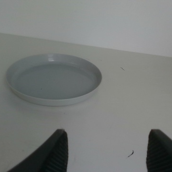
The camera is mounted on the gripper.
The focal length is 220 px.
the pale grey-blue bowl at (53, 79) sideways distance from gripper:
99 mm left.
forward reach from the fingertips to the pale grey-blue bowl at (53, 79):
322 mm.
